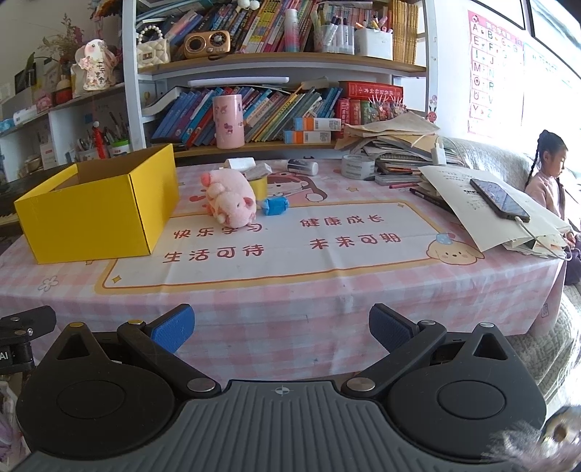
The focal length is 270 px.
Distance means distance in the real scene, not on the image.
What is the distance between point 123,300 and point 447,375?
307 mm

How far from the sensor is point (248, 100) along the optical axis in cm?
75.8

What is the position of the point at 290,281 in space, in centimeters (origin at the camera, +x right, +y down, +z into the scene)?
(1.1, 4.4, 29.5)

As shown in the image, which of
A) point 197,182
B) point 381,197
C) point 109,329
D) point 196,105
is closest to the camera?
point 109,329

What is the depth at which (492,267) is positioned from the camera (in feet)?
0.967

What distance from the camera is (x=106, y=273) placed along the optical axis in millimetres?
308

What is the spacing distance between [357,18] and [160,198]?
32.73 inches

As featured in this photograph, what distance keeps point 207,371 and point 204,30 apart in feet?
2.890

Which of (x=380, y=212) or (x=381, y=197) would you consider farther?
(x=381, y=197)

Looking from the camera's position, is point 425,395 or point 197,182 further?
point 197,182

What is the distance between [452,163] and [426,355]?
686mm

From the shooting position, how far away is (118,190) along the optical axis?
288 mm

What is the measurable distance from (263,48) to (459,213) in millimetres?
713

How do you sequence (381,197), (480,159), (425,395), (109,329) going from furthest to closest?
(480,159)
(381,197)
(109,329)
(425,395)

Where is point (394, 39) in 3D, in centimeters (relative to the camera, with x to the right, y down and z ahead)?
(36.9, -65.0, 63.8)

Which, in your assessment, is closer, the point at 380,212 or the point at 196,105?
the point at 380,212

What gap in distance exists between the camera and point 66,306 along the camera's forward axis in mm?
261

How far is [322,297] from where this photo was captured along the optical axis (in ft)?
0.901

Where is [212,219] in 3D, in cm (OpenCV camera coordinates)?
(-10.9, -3.5, 43.1)

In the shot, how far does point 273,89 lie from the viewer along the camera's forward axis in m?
0.752

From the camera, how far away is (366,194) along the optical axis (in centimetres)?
52.0

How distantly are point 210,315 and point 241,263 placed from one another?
7.9 cm

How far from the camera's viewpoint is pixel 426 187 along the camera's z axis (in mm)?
533
